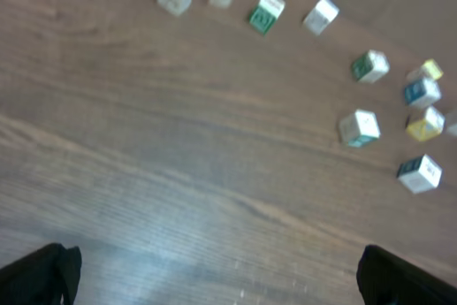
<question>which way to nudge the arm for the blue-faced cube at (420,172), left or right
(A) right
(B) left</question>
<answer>(A) right</answer>
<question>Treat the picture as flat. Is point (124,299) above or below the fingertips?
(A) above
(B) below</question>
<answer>(B) below</answer>
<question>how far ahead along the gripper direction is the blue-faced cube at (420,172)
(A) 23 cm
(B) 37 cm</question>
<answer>(A) 23 cm</answer>
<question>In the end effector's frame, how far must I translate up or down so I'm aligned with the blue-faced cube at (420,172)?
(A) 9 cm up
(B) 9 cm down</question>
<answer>(B) 9 cm down</answer>
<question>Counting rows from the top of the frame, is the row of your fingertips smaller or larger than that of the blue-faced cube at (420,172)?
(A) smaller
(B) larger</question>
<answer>(B) larger</answer>
